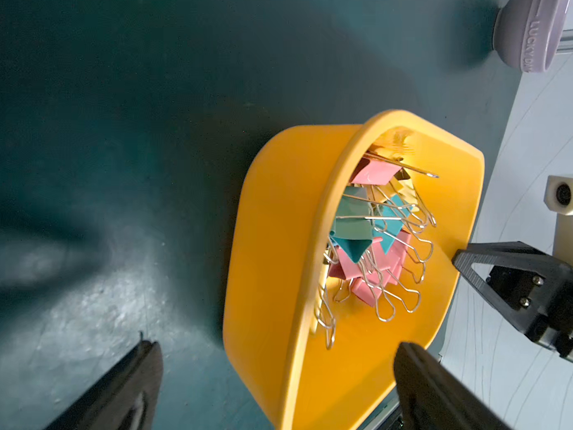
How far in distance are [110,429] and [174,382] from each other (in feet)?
0.278

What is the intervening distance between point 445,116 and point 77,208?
1.181ft

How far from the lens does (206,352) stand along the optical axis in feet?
0.518

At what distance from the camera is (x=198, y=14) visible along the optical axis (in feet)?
0.348

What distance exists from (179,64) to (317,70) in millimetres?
85

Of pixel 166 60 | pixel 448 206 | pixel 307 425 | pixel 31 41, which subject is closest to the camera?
pixel 31 41

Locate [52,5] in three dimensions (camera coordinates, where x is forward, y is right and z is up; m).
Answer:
(0.077, -0.069, 0.058)

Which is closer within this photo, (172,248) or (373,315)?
(172,248)

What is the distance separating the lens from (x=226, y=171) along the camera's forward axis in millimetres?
135

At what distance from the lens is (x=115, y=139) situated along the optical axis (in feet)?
0.322

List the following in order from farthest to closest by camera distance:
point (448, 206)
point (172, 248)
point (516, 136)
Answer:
point (516, 136)
point (448, 206)
point (172, 248)

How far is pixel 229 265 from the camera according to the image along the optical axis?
0.153 m

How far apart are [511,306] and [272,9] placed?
28.4 cm

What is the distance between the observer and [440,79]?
0.286 metres

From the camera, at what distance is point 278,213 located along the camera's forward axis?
121 millimetres

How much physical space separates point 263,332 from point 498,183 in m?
0.703

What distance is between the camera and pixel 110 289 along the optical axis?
0.367ft

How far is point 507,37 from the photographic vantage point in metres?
0.350

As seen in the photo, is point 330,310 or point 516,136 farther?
point 516,136

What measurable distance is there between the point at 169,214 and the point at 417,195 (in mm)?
214

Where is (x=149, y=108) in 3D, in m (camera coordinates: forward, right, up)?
(0.103, -0.052, 0.038)

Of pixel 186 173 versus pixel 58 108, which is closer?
pixel 58 108

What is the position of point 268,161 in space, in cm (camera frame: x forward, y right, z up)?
(13.3, -0.9, 2.4)
